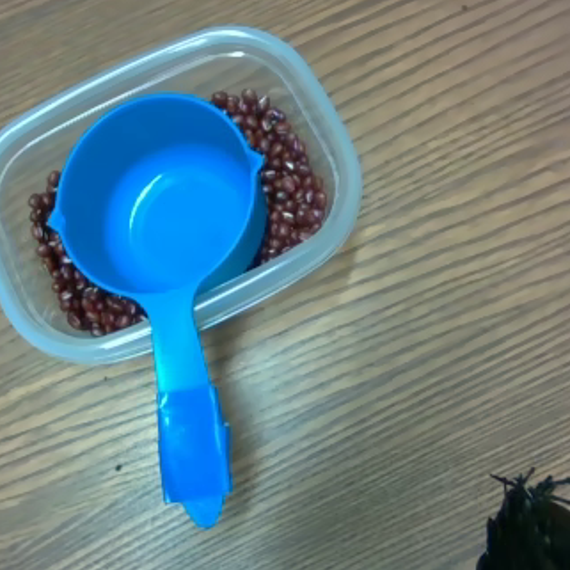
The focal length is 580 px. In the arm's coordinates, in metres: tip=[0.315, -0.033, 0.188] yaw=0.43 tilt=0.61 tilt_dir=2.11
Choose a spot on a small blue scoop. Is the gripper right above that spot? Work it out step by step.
Small blue scoop: pixel (157, 221)
Spot straight below the gripper: (248, 446)
Error right in the image ≈ -0.043 m
Error up in the image ≈ 0.109 m
Image right, in the arm's axes = (cos(yaw), sin(yaw)) = (cos(0.43), sin(0.43)) = (0.909, 0.417)
Image up, in the arm's axes = (-sin(yaw), cos(yaw)) = (-0.417, 0.909)
Move = error right × image right + error up × image up = -0.043 × (0.909, 0.417) + 0.109 × (-0.417, 0.909) = (-0.085, 0.081) m
Target = tip + move = (0.315, -0.033) + (-0.085, 0.081) = (0.230, 0.048) m
Length of the move = √((-0.085)² + 0.081²) = 0.117 m
Lined up (within 0.02 m)? 0.117 ≥ 0.02, so no
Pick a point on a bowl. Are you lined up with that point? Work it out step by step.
Bowl: pixel (228, 59)
Spot straight below the gripper: (248, 446)
Error right in the image ≈ -0.007 m
Error up in the image ≈ 0.174 m
Image right, in the arm's axes = (cos(yaw), sin(yaw)) = (cos(0.43), sin(0.43)) = (0.909, 0.417)
Image up, in the arm's axes = (-sin(yaw), cos(yaw)) = (-0.417, 0.909)
Move = error right × image right + error up × image up = -0.007 × (0.909, 0.417) + 0.174 × (-0.417, 0.909) = (-0.079, 0.155) m
Target = tip + move = (0.315, -0.033) + (-0.079, 0.155) = (0.236, 0.122) m
Length of the move = √((-0.079)² + 0.155²) = 0.174 m
Lined up (within 0.02 m)? 0.174 ≥ 0.02, so no
